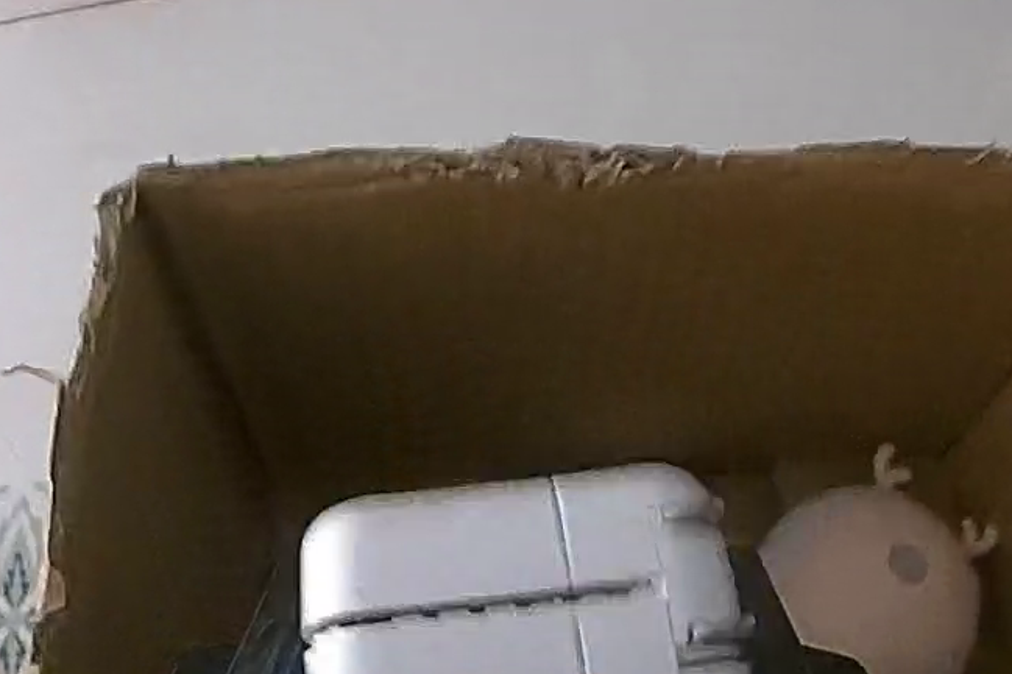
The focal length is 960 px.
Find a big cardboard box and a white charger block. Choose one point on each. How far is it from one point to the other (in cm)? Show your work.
Big cardboard box: pixel (307, 334), depth ≈ 21.7 cm
White charger block: pixel (515, 637), depth ≈ 8.7 cm
Difference across the image ≈ 5.5 cm
Depth difference = 21.7 - 8.7 = 13.0 cm
Straight-line distance = √(difference across the image² + depth difference²) = √(5.5² + 13.0²) = 14.1 cm
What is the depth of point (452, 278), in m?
0.203
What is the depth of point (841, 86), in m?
0.415
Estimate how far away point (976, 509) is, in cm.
28.1
